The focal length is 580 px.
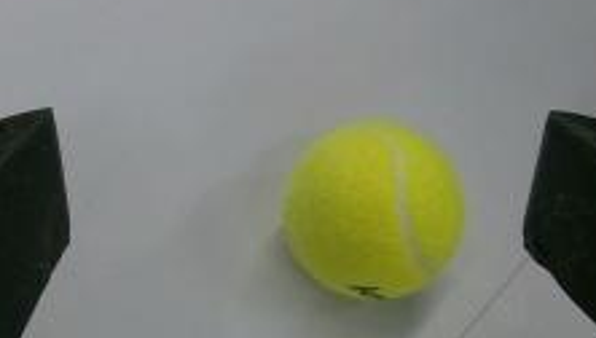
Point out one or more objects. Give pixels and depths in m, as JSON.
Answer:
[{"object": "ball", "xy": [377, 207], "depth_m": 0.192}]

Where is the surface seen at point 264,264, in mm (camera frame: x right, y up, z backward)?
(-14, -39, -236)

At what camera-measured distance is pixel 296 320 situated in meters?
0.224

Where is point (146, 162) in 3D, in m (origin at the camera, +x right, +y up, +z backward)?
(-0.067, 0.003, -0.254)

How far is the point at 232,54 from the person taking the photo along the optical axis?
30.7 cm

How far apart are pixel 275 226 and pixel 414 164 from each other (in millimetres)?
74

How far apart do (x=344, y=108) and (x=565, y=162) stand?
0.209 meters

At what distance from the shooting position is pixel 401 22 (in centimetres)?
35.3

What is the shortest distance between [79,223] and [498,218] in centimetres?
18.7

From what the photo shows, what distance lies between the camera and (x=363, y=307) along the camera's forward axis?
233 mm

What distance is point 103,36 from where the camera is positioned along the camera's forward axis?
297 millimetres

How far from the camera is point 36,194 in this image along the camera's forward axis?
0.087 meters

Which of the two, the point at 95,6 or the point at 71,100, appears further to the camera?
the point at 95,6

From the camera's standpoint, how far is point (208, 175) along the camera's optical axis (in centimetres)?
25.7

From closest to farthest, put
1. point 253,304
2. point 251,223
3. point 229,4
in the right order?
point 253,304
point 251,223
point 229,4

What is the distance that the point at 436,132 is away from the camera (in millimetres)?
303
